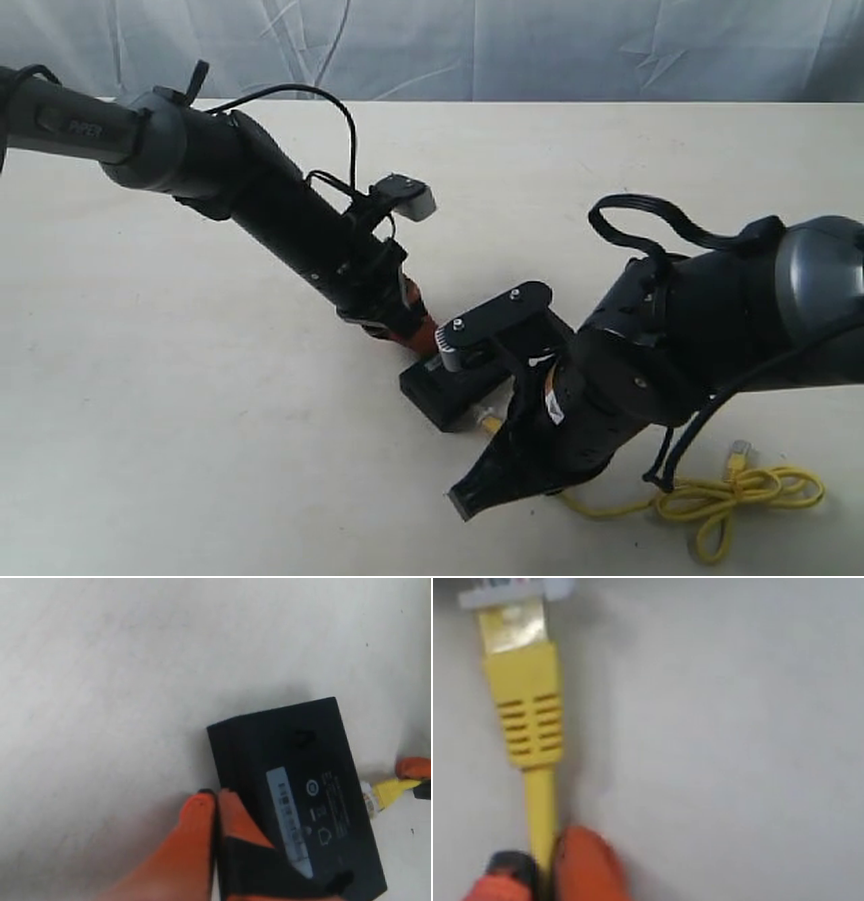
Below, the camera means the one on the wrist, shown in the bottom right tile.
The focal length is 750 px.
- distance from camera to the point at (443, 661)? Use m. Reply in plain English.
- It's 0.123m away.
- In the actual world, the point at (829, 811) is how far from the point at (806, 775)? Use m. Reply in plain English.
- 0.008m
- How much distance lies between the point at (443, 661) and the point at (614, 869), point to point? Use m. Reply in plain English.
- It's about 0.046m.
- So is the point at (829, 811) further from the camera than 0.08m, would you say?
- yes
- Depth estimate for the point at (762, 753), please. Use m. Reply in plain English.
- Depth: 0.134m.
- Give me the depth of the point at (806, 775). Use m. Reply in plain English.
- Maybe 0.136m.
